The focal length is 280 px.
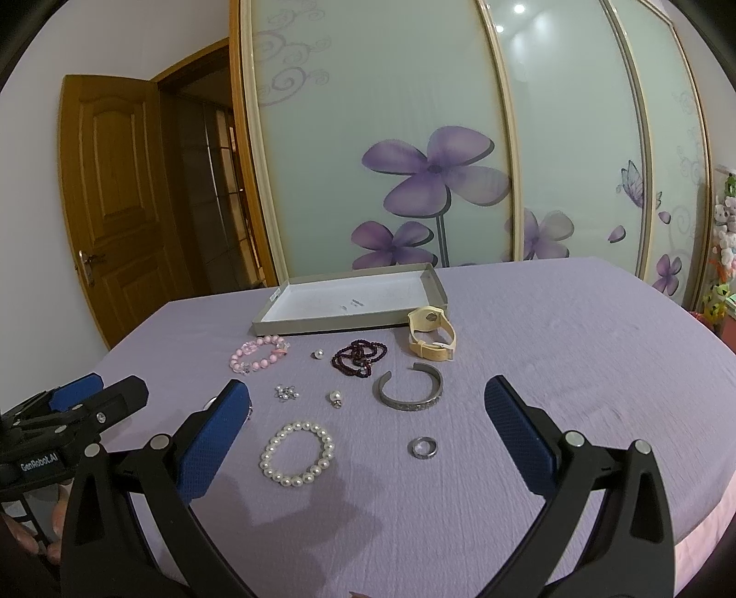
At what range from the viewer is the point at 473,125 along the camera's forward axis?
0.72 metres

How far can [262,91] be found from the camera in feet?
2.28

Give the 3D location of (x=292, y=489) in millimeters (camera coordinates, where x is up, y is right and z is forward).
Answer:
(-154, -60, 185)

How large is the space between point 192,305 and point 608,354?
2.634 ft

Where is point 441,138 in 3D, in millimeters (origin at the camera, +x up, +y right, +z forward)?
(492, 229, 752)

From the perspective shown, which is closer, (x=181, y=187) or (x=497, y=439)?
(x=497, y=439)

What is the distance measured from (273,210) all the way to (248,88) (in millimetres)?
448

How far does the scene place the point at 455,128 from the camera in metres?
0.73

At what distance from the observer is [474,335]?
351mm

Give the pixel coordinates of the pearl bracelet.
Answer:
(297,454)

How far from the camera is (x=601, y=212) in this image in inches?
32.37

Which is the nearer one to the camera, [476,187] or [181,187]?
[476,187]

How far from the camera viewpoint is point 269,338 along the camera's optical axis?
1.308ft

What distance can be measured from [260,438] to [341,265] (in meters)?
0.75

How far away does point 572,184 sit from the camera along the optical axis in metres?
0.79

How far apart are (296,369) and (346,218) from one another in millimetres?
638

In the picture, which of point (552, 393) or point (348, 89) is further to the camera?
point (348, 89)

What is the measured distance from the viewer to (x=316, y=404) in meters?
0.28
